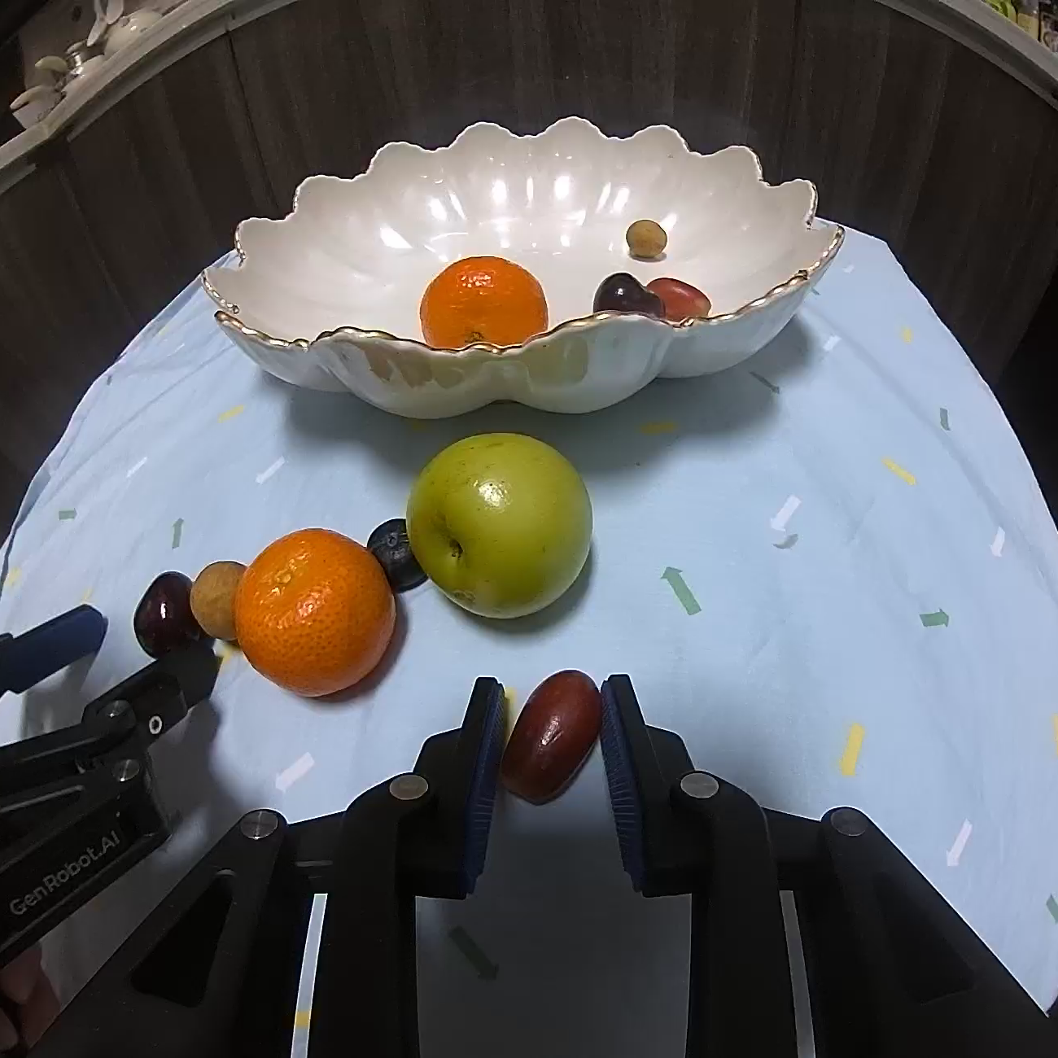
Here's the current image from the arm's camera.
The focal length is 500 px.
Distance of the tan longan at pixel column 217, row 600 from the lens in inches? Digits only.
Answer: 4.9
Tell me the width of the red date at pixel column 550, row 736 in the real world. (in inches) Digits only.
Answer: 0.8
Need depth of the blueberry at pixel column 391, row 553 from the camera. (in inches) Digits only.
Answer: 5.6
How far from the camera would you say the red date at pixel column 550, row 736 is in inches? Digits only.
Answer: 4.2
